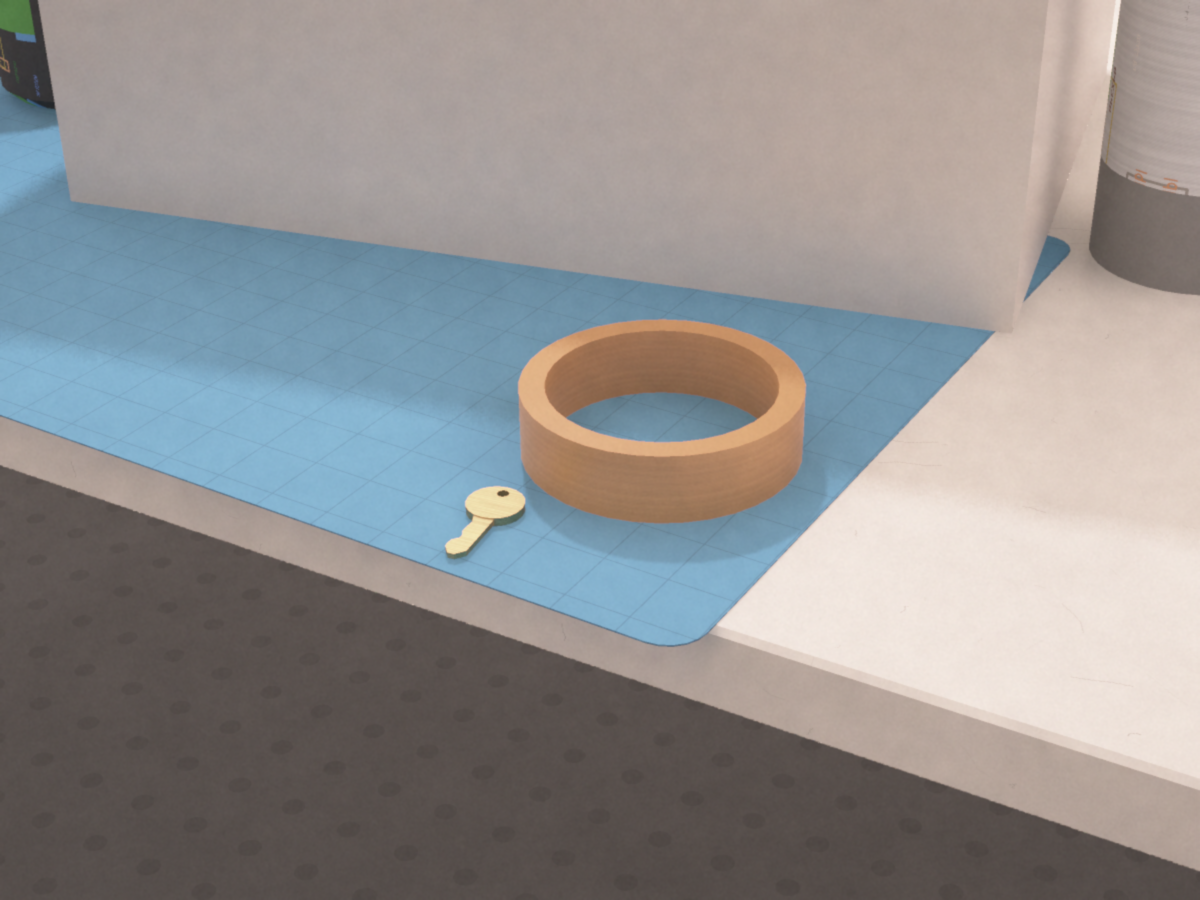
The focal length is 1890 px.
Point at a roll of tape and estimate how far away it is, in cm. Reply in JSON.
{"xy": [665, 467], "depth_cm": 57.4}
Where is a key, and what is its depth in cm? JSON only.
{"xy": [486, 516], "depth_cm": 58.3}
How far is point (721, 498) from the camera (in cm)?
58.3
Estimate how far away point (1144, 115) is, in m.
0.700
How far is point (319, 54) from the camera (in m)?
0.734
